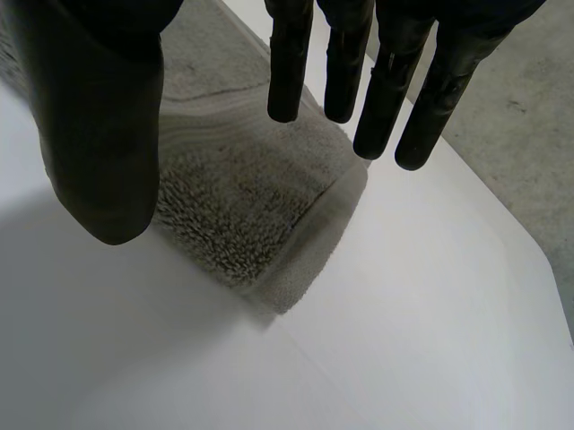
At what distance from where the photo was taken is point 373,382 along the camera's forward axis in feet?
0.586

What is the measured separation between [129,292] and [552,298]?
1.802 feet

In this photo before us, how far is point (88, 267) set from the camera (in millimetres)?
125

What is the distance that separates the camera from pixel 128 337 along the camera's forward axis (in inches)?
4.76

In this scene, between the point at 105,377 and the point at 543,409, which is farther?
the point at 543,409

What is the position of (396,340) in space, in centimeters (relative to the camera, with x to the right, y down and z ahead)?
(6.7, 7.7, 20.9)

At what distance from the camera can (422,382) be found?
0.203 metres

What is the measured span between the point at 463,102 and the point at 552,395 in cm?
42.9

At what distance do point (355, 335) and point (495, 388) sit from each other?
5.50 inches

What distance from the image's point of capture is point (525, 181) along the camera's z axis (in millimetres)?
568

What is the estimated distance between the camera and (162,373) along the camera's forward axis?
0.121 metres

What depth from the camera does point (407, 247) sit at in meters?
0.284

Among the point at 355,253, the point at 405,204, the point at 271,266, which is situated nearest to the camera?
the point at 271,266

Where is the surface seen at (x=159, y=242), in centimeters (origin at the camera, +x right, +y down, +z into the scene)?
(-5.2, 1.3, 14.8)

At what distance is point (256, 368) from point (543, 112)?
58.9 cm

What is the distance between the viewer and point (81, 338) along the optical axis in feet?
0.369

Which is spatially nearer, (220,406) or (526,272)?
(220,406)

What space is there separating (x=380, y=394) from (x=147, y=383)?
0.117 meters

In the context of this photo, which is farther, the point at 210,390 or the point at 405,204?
the point at 405,204

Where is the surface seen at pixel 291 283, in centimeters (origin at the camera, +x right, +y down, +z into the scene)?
(0.4, 3.7, 18.2)

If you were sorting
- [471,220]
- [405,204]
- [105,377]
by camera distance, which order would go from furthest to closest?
[471,220] → [405,204] → [105,377]

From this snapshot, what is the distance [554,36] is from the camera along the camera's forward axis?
19.04 inches

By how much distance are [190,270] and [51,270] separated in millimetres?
51
